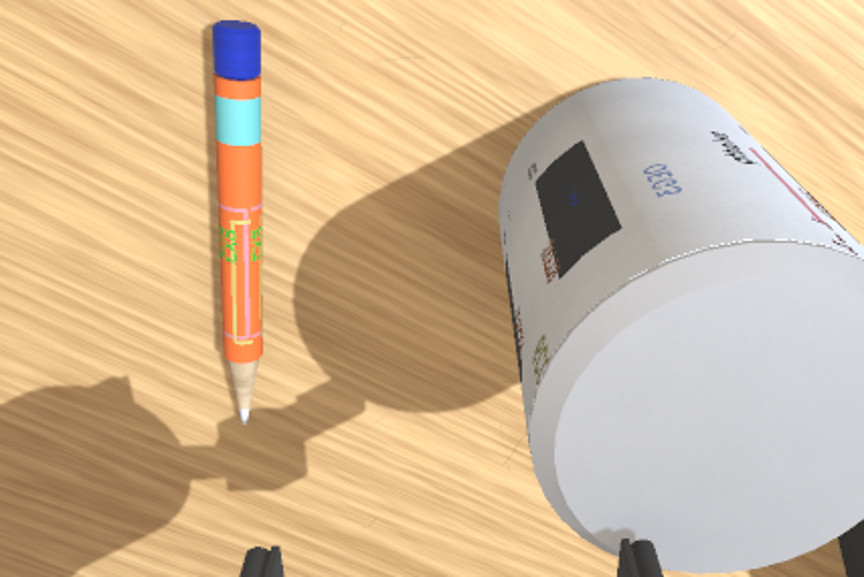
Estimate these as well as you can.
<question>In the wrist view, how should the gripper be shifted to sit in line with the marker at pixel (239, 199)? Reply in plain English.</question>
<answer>The offset is 5.7 centimeters to the left and 3.6 centimeters up.</answer>
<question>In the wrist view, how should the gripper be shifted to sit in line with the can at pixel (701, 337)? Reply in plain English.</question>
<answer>The offset is 4.1 centimeters to the right and 4.8 centimeters up.</answer>
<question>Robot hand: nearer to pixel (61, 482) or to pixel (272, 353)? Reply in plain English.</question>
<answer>Pixel (272, 353).</answer>
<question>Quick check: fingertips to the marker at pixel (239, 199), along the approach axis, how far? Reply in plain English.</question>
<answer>Still 10.1 centimeters.</answer>
